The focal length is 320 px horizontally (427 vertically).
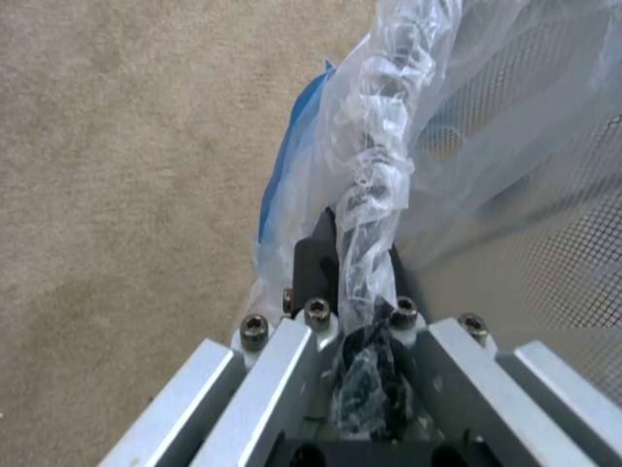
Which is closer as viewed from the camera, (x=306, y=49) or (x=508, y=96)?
(x=508, y=96)

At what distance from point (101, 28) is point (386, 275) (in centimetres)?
55.9

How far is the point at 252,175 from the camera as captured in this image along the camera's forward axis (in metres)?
0.47

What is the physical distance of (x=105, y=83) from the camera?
1.470 feet

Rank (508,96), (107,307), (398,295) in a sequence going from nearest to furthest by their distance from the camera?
(398,295) → (508,96) → (107,307)

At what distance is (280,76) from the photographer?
53.9 centimetres

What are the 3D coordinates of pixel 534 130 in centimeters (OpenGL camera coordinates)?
(13.5, 4.8, -18.8)

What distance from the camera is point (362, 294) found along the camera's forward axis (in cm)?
10.2

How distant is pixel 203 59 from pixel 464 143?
0.45 m

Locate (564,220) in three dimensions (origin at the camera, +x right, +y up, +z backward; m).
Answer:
(0.155, 0.007, -0.191)

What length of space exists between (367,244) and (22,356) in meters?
0.41

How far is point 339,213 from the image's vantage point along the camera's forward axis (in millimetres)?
115

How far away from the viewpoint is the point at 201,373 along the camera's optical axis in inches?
3.05

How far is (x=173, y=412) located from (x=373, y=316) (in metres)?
0.06

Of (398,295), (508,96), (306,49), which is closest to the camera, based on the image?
(398,295)

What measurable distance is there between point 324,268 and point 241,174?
0.38 meters

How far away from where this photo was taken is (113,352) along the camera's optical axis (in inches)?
14.07

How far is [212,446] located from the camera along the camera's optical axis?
6.1 centimetres

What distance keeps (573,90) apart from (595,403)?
0.530 ft

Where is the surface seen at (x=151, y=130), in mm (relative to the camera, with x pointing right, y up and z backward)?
(-229, 113, -448)

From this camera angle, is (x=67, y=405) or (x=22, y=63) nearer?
(x=67, y=405)

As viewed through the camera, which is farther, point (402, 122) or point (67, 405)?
point (67, 405)

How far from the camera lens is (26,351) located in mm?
333
